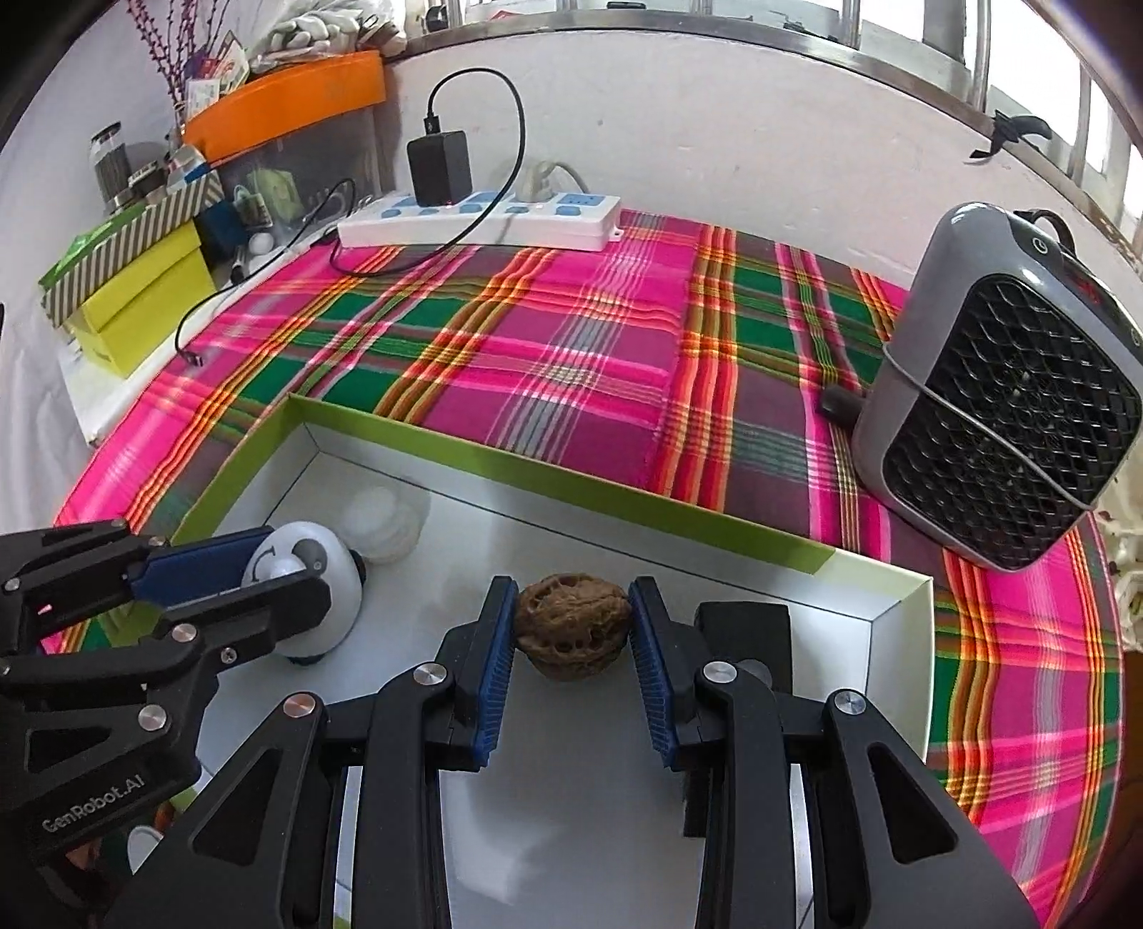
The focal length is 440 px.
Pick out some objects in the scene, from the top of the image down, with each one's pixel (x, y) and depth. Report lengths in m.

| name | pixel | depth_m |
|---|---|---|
| black power adapter | [439, 165] | 0.278 |
| white power strip | [573, 221] | 0.276 |
| black plastic object | [842, 406] | 0.181 |
| green white box | [575, 811] | 0.096 |

